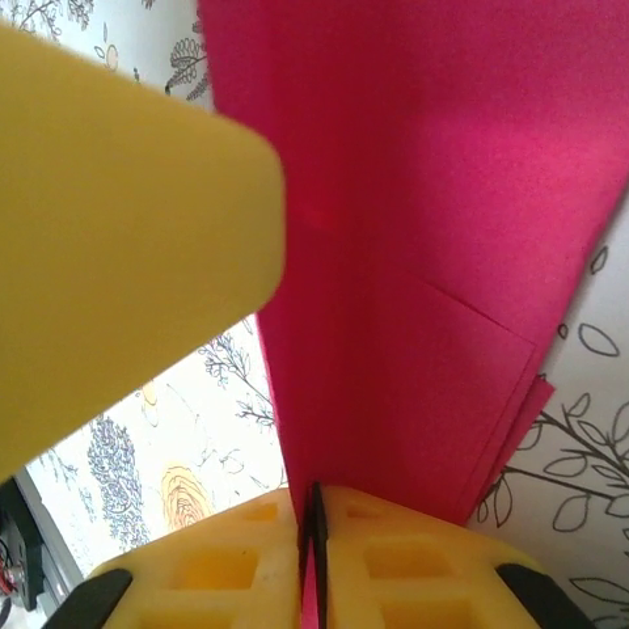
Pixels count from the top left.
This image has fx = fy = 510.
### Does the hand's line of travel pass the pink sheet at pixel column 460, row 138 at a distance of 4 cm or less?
No.

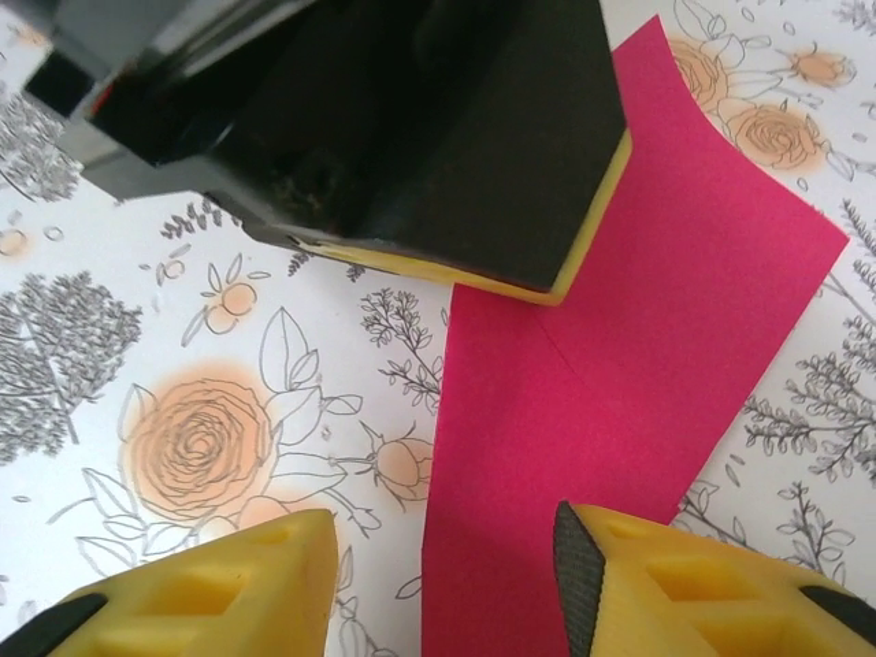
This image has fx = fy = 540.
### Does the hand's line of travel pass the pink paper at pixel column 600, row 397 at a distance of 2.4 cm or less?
No.

